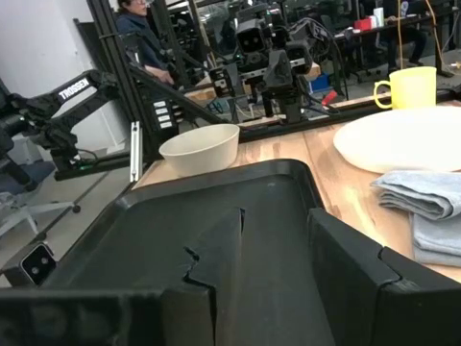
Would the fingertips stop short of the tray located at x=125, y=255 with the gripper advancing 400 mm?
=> No
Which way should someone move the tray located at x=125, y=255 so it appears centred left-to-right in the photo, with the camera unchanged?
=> Right
